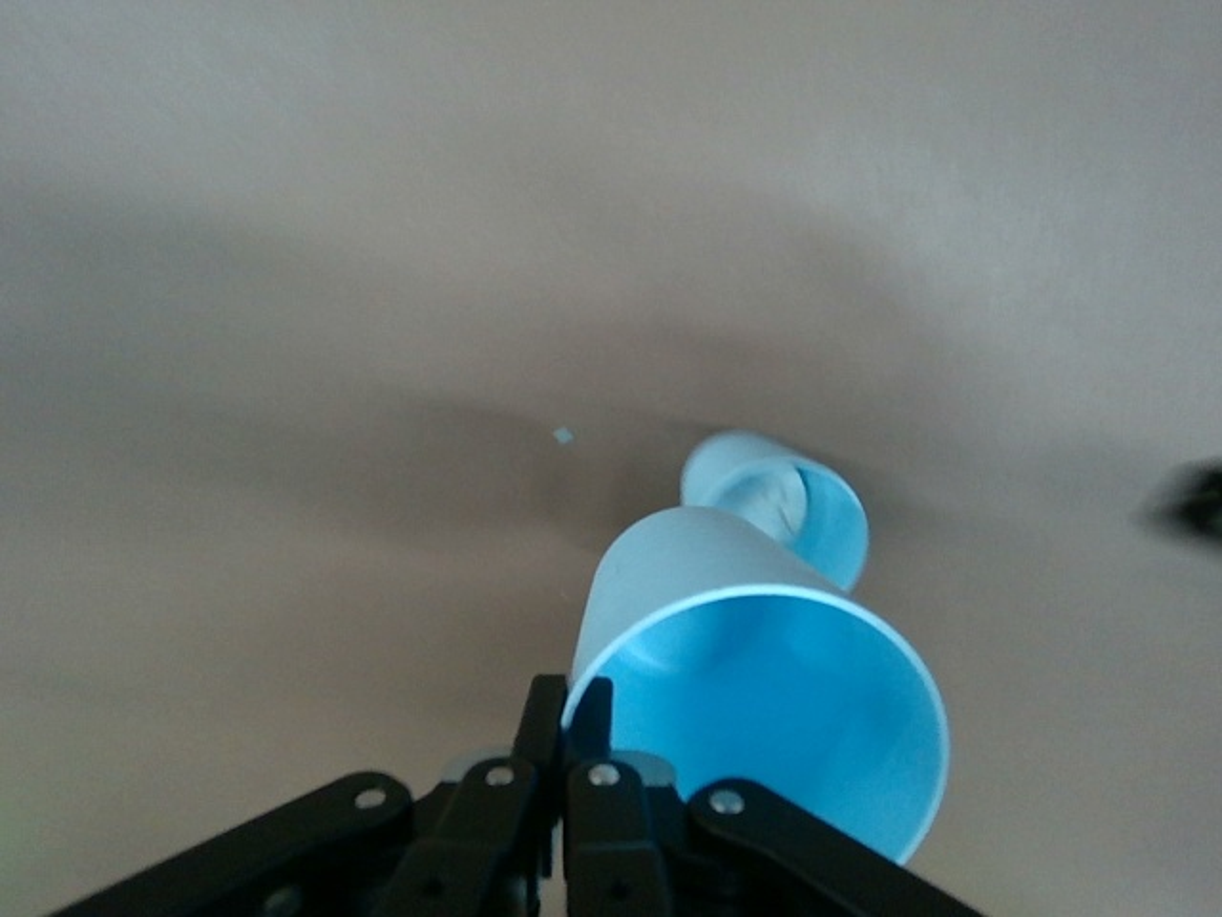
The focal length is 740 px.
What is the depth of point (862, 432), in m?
0.38
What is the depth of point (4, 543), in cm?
36.7
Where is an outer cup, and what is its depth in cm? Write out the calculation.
Location: (795, 505)
Endpoints: (693, 453), (867, 545)
Size in the image = sqrt((867 - 693)**2 + (545 - 453)**2) = 197 px
True size ~ 10.3 cm
Distance from the camera = focal length * true size / size in the image = 740 * 10.3 / 197 = 38.7 cm
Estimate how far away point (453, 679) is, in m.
0.41
